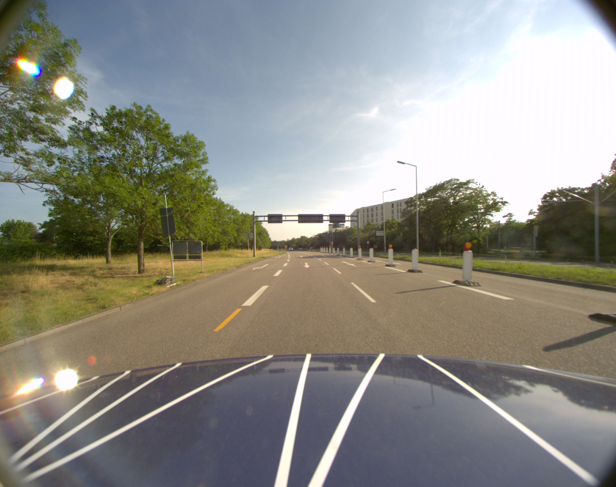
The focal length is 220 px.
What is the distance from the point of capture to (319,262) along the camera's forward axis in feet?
71.7

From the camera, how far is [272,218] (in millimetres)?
35842

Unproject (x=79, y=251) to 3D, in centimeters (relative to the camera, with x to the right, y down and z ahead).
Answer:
(-2830, 67, 2667)

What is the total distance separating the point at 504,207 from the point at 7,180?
45514mm

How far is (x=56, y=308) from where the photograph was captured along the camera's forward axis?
6.17m

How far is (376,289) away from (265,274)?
741 cm

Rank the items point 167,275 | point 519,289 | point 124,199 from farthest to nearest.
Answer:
point 167,275, point 124,199, point 519,289

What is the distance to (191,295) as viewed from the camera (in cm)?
820

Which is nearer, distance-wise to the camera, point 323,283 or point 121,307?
point 121,307

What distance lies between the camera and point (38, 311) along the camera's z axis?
613cm

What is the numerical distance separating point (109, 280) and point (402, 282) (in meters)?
15.0

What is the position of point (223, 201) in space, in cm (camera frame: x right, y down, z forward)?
(-1552, -804, 3897)

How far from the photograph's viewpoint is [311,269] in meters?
15.4

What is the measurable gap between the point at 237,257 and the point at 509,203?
3937 centimetres

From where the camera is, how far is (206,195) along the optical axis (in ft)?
55.8

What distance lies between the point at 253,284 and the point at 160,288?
3576 millimetres

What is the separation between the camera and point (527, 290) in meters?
7.07

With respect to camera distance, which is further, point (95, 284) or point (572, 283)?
point (95, 284)

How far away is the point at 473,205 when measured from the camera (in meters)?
30.7

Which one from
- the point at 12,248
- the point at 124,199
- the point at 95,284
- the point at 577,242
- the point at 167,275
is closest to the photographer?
the point at 124,199

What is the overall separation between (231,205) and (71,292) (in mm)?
40011

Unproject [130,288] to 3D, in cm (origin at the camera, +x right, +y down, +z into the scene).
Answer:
(-791, 186, 958)

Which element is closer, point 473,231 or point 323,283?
point 323,283
